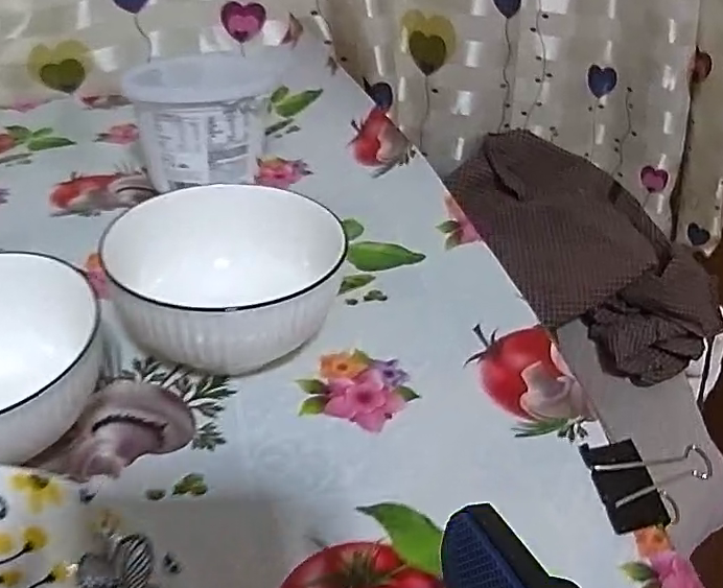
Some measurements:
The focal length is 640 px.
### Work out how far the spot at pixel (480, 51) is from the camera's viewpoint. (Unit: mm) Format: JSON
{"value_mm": 706}

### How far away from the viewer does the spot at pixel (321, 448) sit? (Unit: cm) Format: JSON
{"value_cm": 28}

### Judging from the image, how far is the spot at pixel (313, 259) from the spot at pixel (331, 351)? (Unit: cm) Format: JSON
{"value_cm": 5}

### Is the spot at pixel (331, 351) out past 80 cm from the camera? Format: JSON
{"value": false}

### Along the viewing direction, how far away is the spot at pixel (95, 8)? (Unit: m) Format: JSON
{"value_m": 0.59}

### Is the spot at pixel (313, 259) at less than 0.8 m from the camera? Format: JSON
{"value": true}

